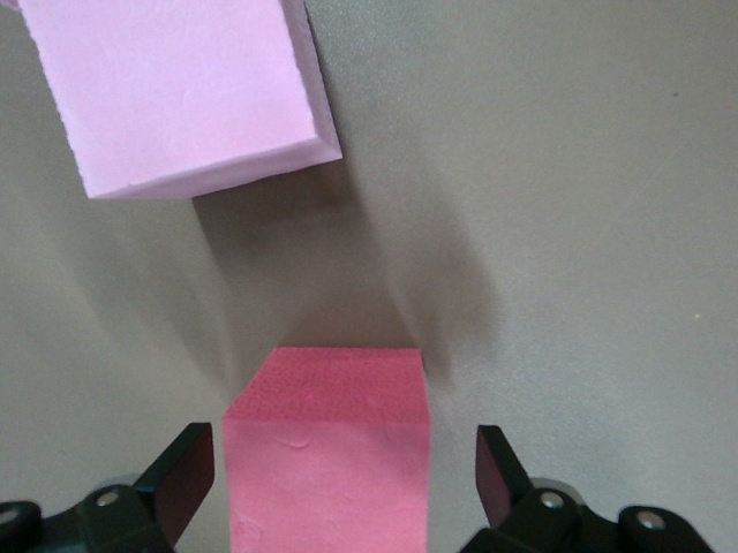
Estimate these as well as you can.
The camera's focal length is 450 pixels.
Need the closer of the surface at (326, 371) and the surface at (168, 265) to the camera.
That would be the surface at (326, 371).
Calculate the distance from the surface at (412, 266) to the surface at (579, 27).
The distance is about 4.0 inches.
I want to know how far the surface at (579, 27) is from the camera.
Estimated at 6.1 inches.
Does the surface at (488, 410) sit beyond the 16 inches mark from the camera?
No
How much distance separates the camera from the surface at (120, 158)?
I'd say 4.4 inches.
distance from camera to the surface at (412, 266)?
Maybe 6.9 inches.
